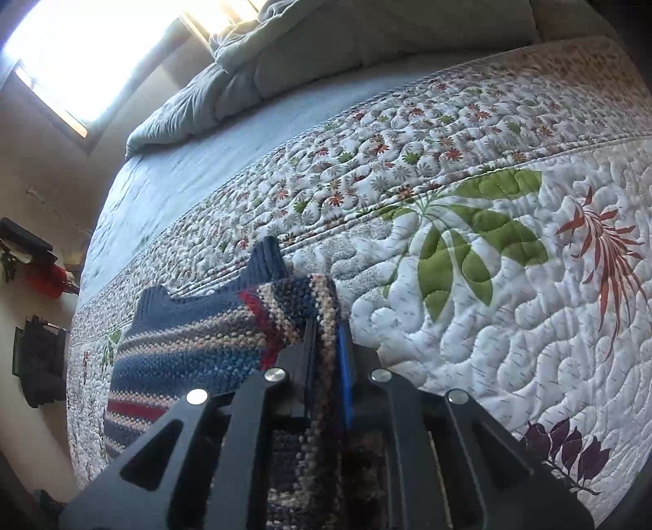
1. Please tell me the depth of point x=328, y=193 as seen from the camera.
approx. 19.1 cm
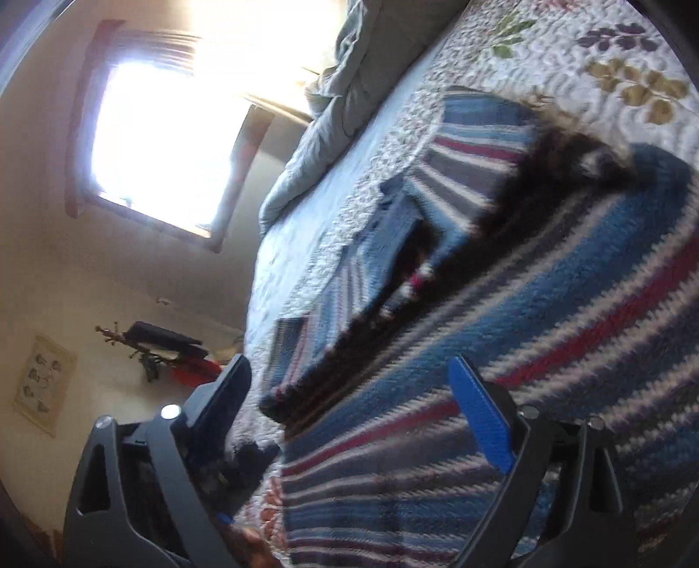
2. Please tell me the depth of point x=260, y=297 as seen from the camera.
approx. 115.2 cm
